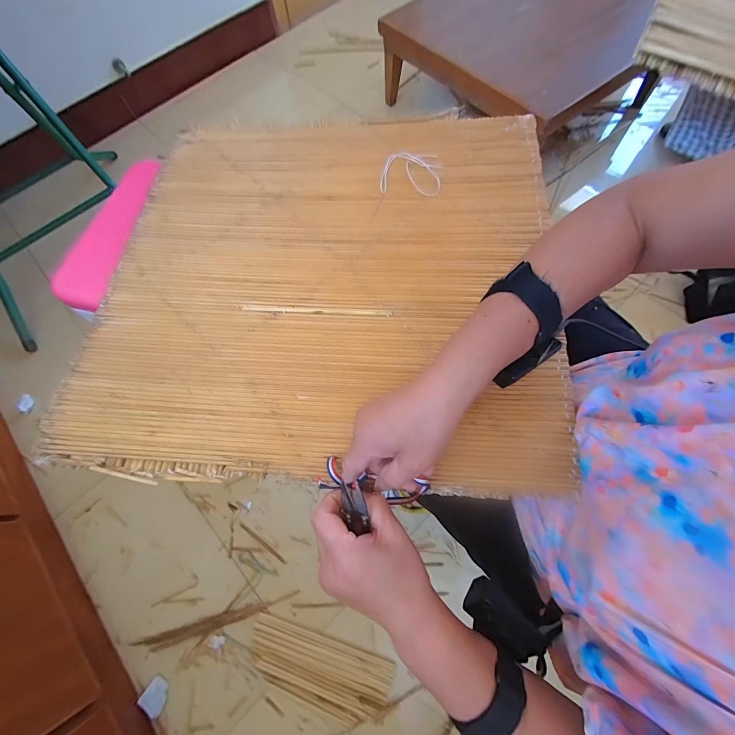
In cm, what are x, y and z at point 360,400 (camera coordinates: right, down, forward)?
(-0.7, 3.5, 34.5)

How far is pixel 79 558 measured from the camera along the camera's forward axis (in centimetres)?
70.5

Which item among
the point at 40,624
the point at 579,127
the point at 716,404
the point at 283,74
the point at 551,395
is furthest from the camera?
the point at 283,74

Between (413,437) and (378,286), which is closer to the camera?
(413,437)

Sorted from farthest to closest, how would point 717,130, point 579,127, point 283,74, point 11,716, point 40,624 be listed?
point 283,74
point 579,127
point 717,130
point 40,624
point 11,716

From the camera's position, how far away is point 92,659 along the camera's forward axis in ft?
1.908

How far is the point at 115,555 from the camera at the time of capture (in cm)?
70.0

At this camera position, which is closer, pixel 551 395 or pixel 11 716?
pixel 551 395

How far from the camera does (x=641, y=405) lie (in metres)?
0.261

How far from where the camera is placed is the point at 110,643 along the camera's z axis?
0.630 m

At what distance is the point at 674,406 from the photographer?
232 mm

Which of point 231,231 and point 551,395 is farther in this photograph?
point 231,231

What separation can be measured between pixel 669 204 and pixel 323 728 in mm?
878

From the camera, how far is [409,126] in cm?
46.6

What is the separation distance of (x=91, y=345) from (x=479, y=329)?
41.9cm

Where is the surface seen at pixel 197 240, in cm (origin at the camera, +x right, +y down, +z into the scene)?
(-22.0, -16.4, 42.1)

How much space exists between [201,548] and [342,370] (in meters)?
0.626

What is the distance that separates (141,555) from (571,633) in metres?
0.799

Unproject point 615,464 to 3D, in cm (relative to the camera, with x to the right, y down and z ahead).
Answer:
(20.6, 8.1, 27.0)

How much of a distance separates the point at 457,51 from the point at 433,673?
58.00 inches

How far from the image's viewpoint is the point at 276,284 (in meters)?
0.396

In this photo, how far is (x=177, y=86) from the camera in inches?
49.67

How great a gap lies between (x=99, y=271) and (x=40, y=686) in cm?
64.0
